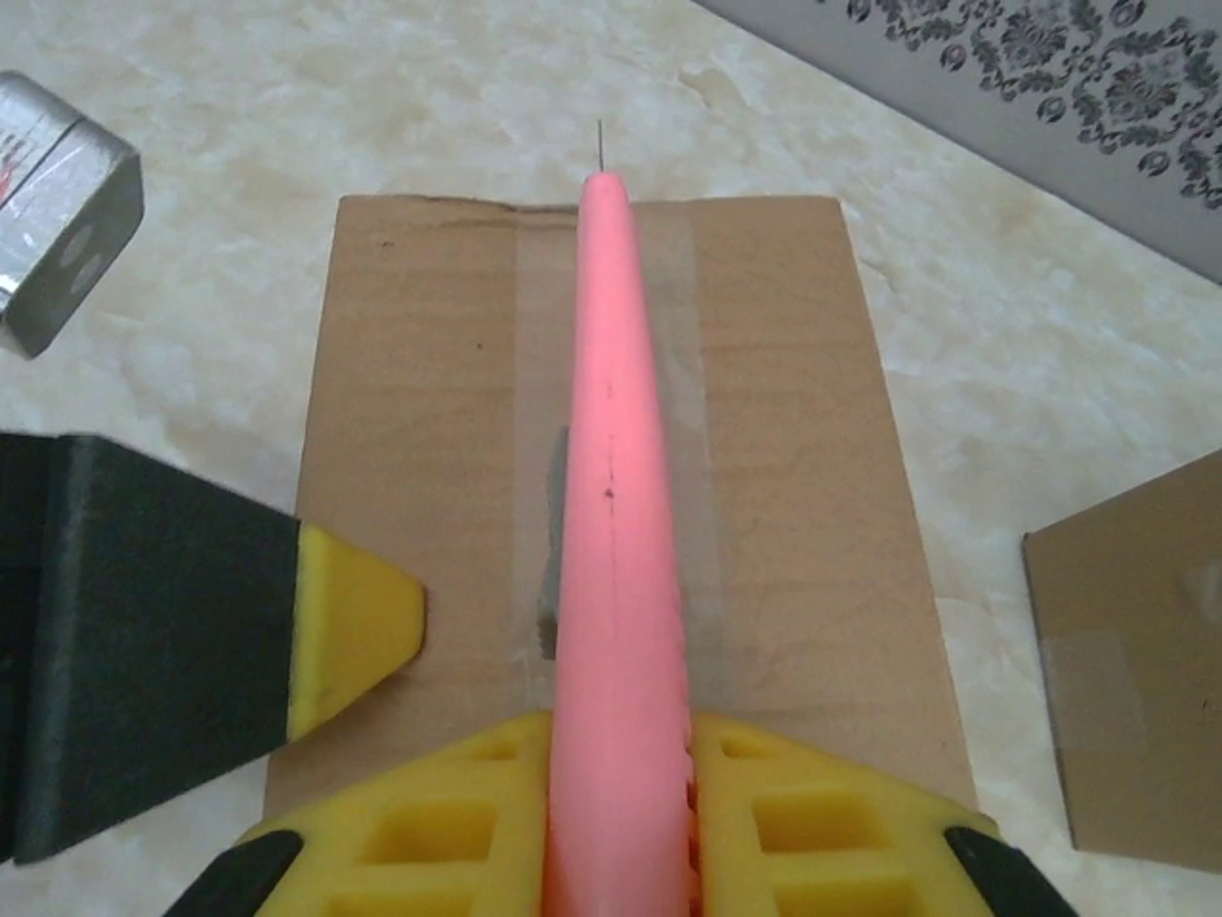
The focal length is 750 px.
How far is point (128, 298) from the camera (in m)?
0.360
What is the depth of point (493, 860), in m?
0.061
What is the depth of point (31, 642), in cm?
10.2
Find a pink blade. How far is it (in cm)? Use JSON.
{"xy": [621, 765], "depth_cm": 6.9}
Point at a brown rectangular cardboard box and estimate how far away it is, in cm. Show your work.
Location: (1127, 574)
Edge pixels: (1122, 495), (1122, 854)
Apparent size = 854 - 495 = 359 px
Actual size: about 13.3 cm
Depth = focal length * actual size / apparent size = 750 * 13.3 / 359 = 27.8 cm
